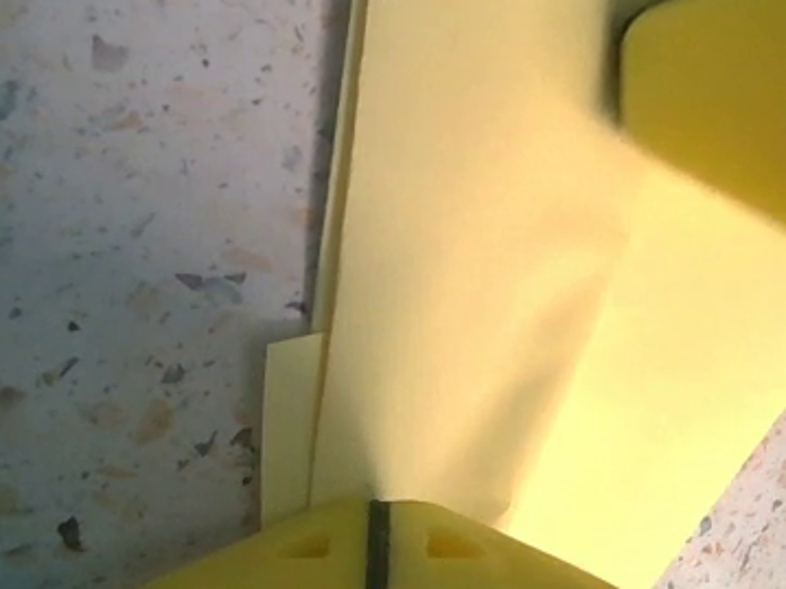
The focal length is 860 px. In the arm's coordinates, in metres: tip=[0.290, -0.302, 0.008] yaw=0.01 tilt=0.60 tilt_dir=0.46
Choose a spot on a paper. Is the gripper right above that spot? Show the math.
Paper: pixel (568, 336)
Where the gripper would land: (367, 541)
Offset right in the image: about 0.025 m
Offset up in the image: about 0.020 m
Image right, in the arm's axes = (cos(yaw), sin(yaw)) = (cos(0.01), sin(0.01)) = (1.000, 0.010)
Image up, in the arm's axes = (-sin(yaw), cos(yaw)) = (-0.010, 1.000)
Move = offset right * image right + offset up * image up = 0.025 * (1.000, 0.010) + 0.020 * (-0.010, 1.000) = (0.025, 0.020) m
Goal = tip + move = (0.290, -0.302) + (0.025, 0.020) = (0.315, -0.282) m
Distance to move = sqrt(0.025^2 + 0.020^2) = 0.032 m
Lined up (within 0.02 m)? 0.032 >= 0.02, so no
